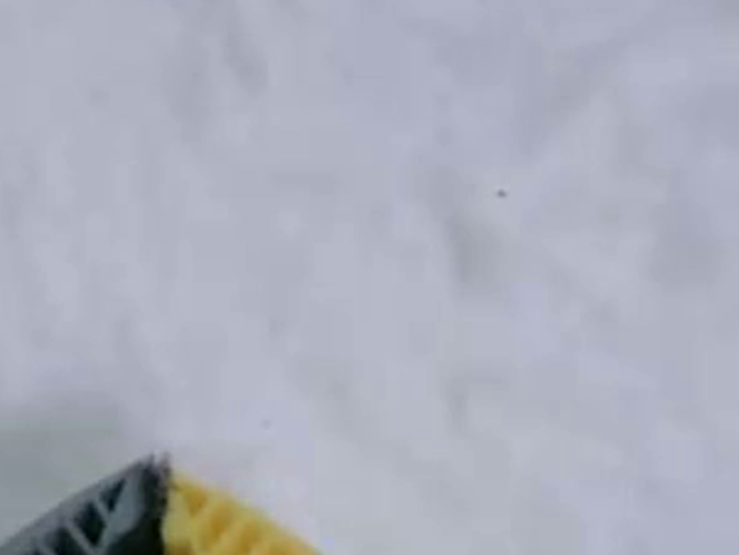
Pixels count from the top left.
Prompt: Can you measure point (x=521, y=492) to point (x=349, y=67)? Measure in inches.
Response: 2.2 inches

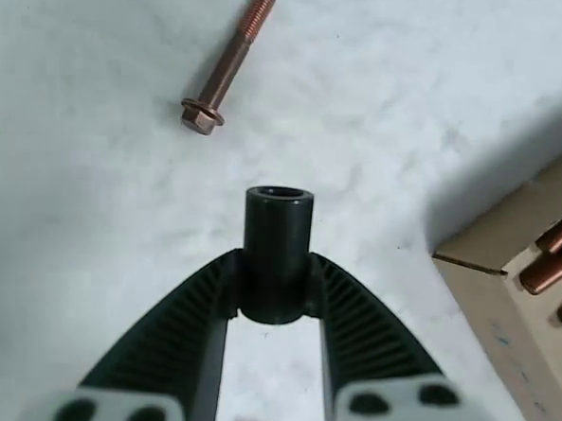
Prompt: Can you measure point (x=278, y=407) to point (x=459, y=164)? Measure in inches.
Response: 6.3 inches

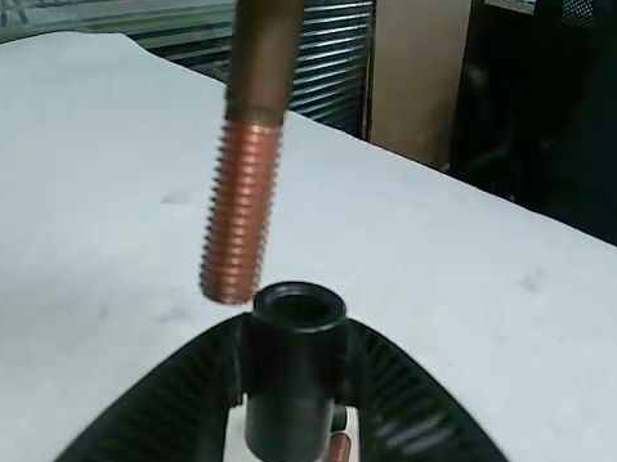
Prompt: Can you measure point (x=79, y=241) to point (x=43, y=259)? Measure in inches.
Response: 1.0 inches

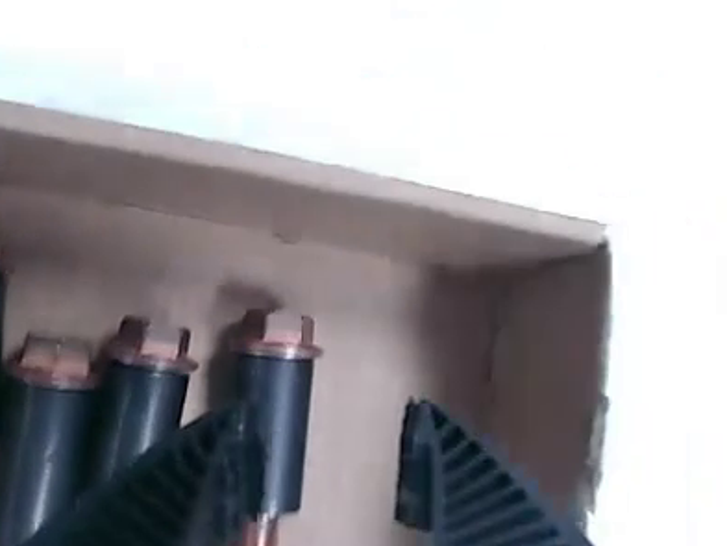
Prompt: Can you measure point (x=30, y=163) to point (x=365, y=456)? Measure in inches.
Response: 3.9 inches

